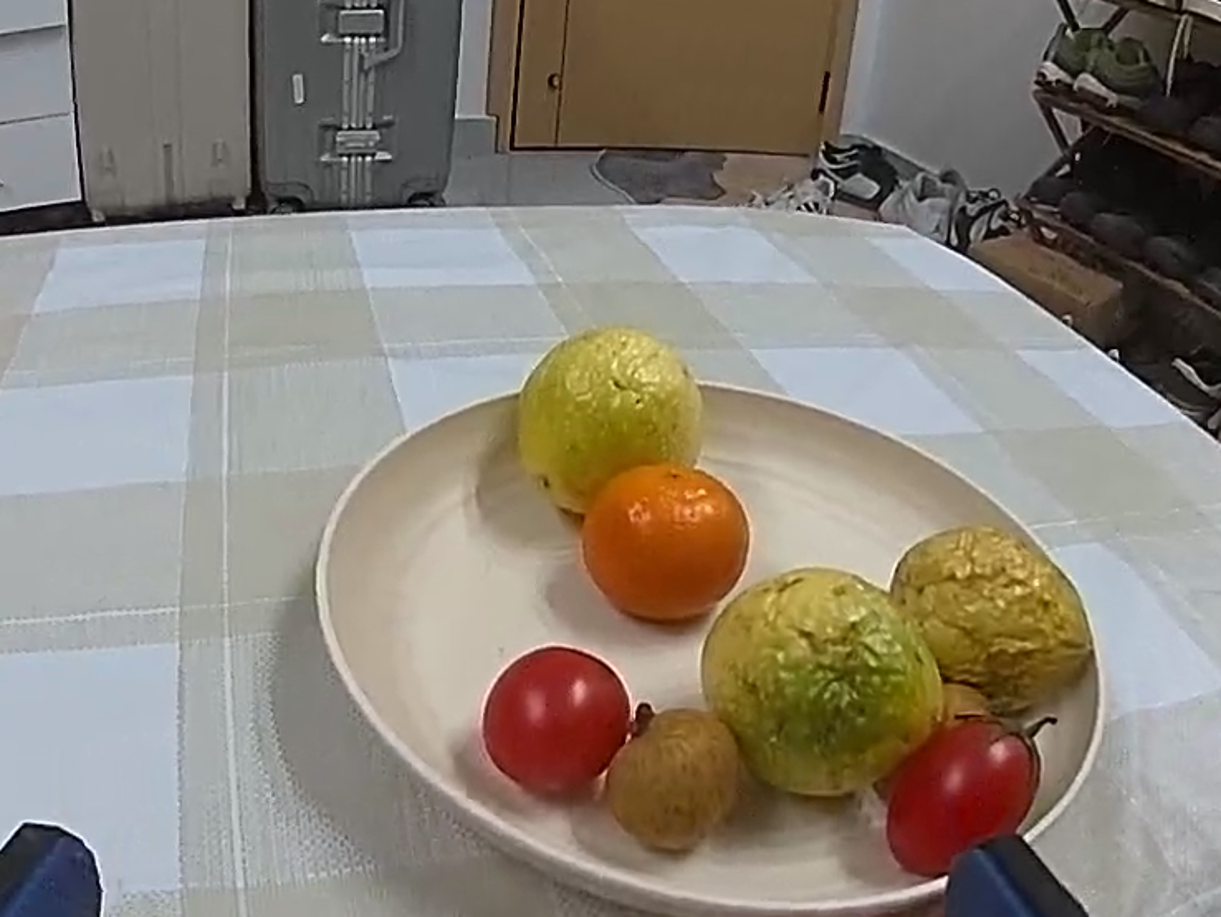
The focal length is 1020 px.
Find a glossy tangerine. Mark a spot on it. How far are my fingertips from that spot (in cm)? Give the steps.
Where the fingertips would meet: pixel (517, 805), depth ≈ 13.1 cm
Glossy tangerine: pixel (662, 542), depth ≈ 26.8 cm
Forward = object depth − fingertip depth = 26.8 − 13.1 = 13.7 cm
Right of the fingertips ≈ 3.8 cm
Down from the fingertips ≈ -3.4 cm
Distance = √(forward² + right² + down²) = √(13.7² + 3.8² + (-3.4)²) = 14.6 cm
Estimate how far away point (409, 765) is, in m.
0.206
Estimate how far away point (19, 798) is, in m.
0.223
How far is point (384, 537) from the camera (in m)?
0.291
